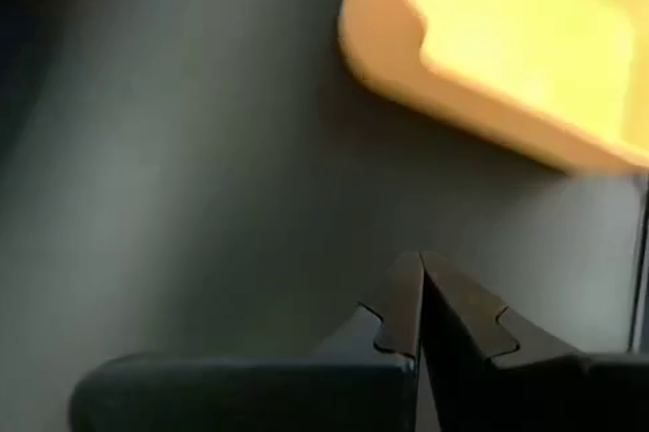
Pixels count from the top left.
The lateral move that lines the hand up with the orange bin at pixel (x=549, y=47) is 12.8 centimeters to the right.
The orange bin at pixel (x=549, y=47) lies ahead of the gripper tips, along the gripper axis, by 27.2 centimeters.
